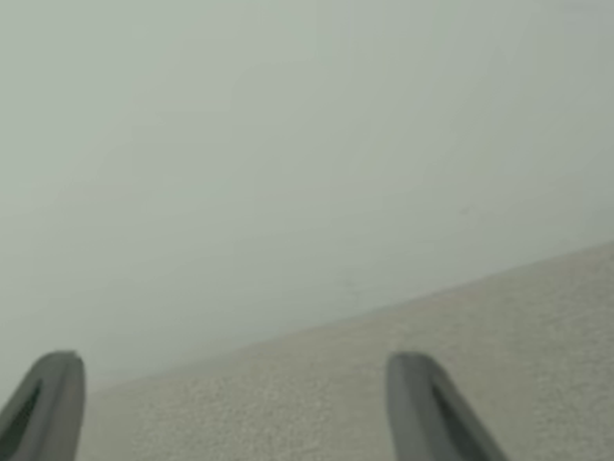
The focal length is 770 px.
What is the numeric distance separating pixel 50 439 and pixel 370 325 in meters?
0.392

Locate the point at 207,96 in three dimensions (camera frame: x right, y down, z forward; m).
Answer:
(-0.078, -0.103, 0.604)

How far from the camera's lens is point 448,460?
3.35 inches

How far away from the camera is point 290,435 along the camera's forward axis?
38.1cm

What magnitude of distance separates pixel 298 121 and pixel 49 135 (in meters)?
0.206

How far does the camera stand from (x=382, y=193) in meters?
0.624

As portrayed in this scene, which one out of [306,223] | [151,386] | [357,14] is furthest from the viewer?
[306,223]

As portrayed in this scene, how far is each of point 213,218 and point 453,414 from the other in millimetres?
558

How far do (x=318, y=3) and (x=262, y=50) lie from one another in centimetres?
5.2

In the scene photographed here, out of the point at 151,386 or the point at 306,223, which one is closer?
the point at 151,386

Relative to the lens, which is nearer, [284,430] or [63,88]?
[284,430]

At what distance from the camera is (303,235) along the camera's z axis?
0.643 meters

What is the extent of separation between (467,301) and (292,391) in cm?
11.4

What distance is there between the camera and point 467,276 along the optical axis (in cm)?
64.6

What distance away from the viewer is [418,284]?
65.2 cm

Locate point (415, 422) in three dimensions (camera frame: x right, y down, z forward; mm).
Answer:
(13, 23, 92)

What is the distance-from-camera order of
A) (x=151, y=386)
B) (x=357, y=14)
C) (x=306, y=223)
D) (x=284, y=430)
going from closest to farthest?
(x=284, y=430) < (x=151, y=386) < (x=357, y=14) < (x=306, y=223)

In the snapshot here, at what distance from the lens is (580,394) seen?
334mm

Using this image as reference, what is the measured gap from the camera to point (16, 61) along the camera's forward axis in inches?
23.85

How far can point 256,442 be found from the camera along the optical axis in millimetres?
387

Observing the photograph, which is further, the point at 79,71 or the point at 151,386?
the point at 79,71

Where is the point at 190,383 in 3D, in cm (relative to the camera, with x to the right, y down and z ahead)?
(-7.6, 9.9, 48.6)

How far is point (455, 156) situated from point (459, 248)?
7.7 cm
